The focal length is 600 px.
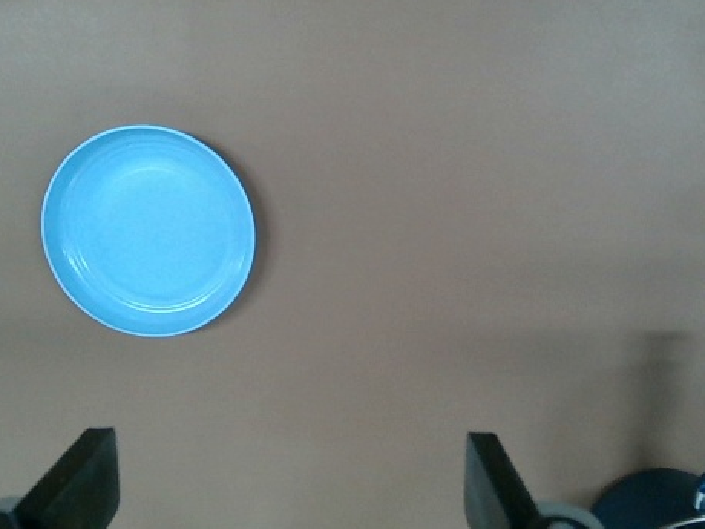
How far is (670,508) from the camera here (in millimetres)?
566

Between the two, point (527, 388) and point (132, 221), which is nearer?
point (132, 221)

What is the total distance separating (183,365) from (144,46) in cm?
30.8

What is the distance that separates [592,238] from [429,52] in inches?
9.15

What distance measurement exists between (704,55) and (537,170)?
0.177 metres

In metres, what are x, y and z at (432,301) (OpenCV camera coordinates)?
(0.078, 0.035, 0.581)

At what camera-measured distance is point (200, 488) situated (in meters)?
0.630

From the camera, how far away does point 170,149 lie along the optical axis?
532mm

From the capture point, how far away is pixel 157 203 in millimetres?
549

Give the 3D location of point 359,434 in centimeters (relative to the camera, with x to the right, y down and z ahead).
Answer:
(0.7, 17.3, 61.6)

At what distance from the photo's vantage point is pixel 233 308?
1.906 feet

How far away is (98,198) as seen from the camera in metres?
0.546

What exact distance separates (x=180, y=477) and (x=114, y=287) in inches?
8.45

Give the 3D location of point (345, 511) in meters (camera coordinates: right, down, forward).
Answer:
(-0.008, 0.259, 0.638)

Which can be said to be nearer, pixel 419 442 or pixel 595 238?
pixel 595 238

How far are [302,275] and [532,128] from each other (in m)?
0.254

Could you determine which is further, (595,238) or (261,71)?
(595,238)

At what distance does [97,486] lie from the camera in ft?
0.455

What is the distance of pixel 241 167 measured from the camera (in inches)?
21.52

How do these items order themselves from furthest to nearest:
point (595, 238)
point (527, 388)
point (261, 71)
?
point (527, 388) → point (595, 238) → point (261, 71)

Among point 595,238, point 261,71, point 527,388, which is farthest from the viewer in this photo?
point 527,388

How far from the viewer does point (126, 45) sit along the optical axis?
51.8 centimetres

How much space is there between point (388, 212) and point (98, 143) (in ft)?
0.892
